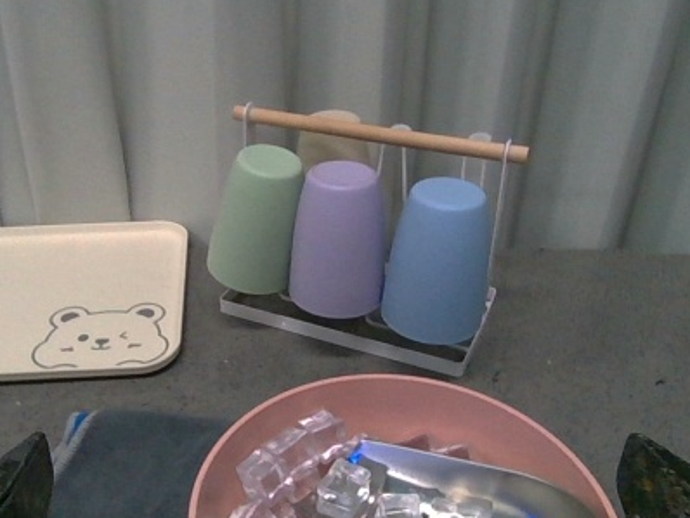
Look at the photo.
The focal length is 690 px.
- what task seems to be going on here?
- it looks like the robot is about to scoop clear ice-like cubes from the pink bowl, maybe to put them in a cup.
- Depth of point x=664, y=416 from the viewer? A rough figure will do.
- approximately 22 inches
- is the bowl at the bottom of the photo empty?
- no, it has things in it.
- Check whether the distance from the camera to the cup rack at x=382, y=134 is below 10 inches. True or false?
- false
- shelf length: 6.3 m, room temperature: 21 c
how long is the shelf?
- the shelf is 6.3 m long.
- Please identify which of point x=630, y=446 and point x=189, y=257 is nearest the camera.
- point x=630, y=446
- What's the z-distance of point x=676, y=224 from the camera? A rough figure will do.
- approximately 32 inches
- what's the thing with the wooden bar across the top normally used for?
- it's used for holding cups and letting them dry.
